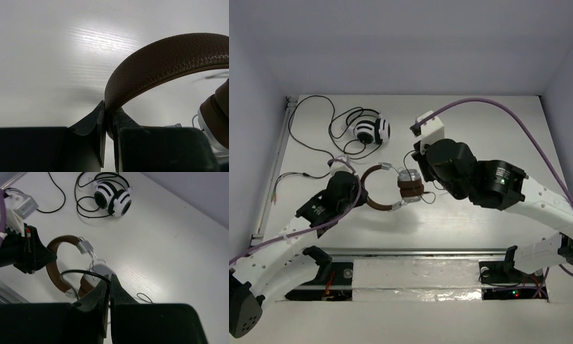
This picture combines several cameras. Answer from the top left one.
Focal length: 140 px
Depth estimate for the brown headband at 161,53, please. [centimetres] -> 9.2cm
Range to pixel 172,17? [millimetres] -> 308mm
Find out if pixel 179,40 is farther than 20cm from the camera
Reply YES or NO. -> NO
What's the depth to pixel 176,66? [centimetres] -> 8.4cm
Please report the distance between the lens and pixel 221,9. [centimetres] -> 37.2cm
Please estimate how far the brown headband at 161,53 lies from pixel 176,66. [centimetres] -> 1.4cm
